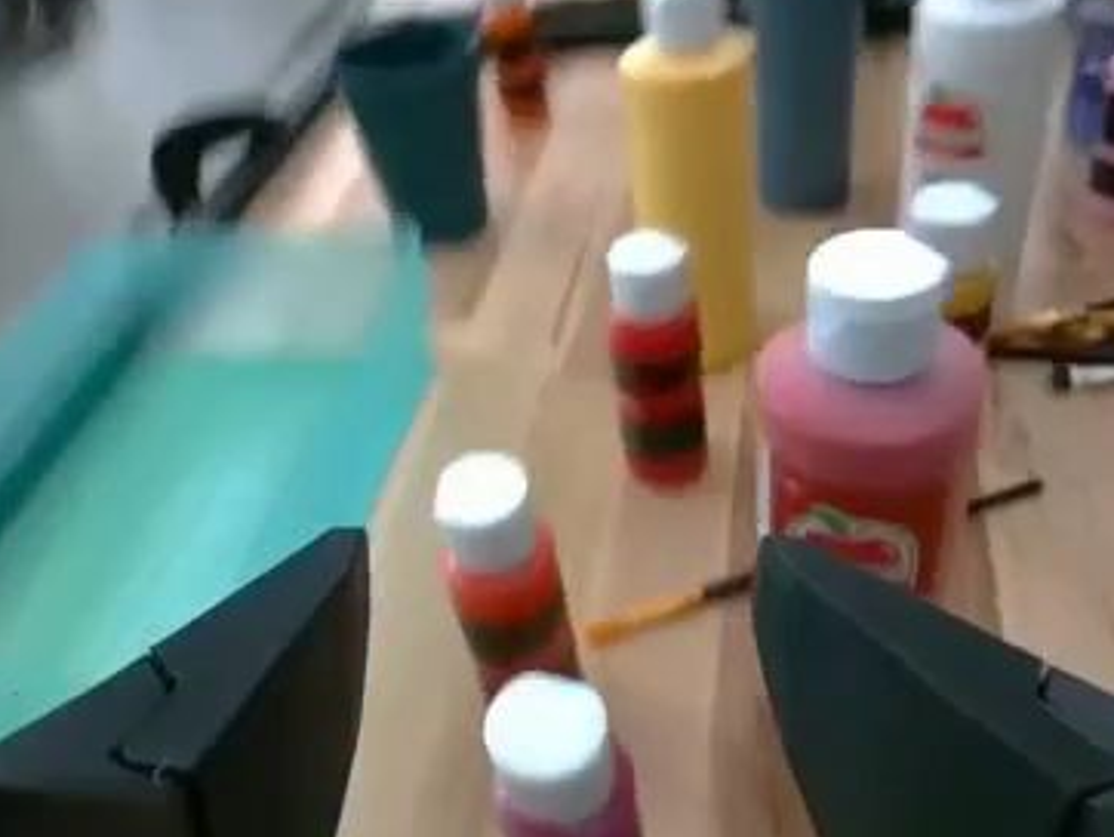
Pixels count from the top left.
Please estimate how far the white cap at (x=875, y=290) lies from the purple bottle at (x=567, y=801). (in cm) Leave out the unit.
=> 12.3
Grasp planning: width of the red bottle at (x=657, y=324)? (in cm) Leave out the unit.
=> 3.1
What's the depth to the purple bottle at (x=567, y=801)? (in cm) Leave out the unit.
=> 20.7
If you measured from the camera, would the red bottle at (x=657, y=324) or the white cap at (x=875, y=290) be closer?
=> white cap
